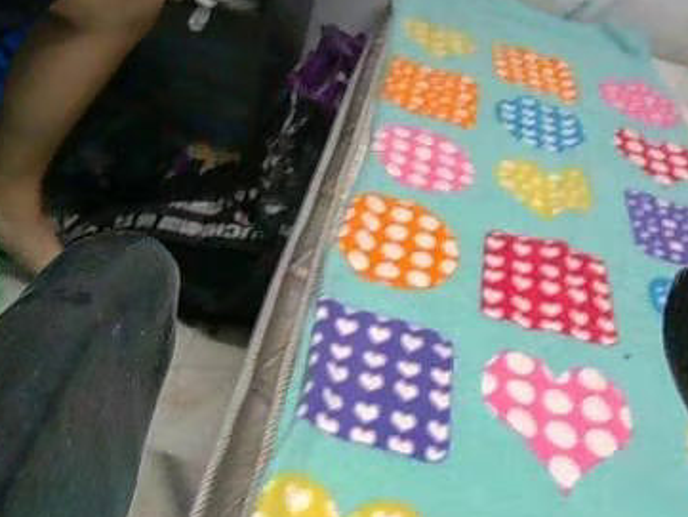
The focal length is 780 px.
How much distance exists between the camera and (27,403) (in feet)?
0.213

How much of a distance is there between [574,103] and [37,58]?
69.2 cm

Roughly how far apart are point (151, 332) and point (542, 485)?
20.10 inches

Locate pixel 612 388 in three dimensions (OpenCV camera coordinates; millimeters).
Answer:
(224, 108, 642)

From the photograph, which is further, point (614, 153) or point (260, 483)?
point (614, 153)

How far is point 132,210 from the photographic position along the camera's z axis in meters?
1.167

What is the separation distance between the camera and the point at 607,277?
765mm

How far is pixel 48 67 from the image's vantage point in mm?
912

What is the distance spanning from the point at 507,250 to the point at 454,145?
0.184 metres

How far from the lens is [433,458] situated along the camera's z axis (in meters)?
0.546

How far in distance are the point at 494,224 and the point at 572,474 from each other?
11.77 inches

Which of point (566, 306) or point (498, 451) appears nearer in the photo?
point (498, 451)

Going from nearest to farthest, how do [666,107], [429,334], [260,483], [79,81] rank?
[260,483] < [429,334] < [79,81] < [666,107]

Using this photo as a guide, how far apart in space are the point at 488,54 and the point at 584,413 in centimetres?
65.6

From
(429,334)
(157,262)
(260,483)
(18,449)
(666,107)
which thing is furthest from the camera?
(666,107)

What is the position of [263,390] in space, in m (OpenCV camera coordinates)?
(-0.058, 0.098, 0.585)

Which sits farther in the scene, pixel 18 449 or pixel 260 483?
pixel 260 483

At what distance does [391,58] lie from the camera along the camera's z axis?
3.368 ft

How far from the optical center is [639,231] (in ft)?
2.772

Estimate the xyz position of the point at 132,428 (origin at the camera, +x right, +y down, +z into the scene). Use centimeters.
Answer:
(-2.3, 1.9, 8.8)

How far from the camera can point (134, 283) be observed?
0.284 ft

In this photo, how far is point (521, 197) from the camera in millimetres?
844

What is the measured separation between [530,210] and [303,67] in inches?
21.83
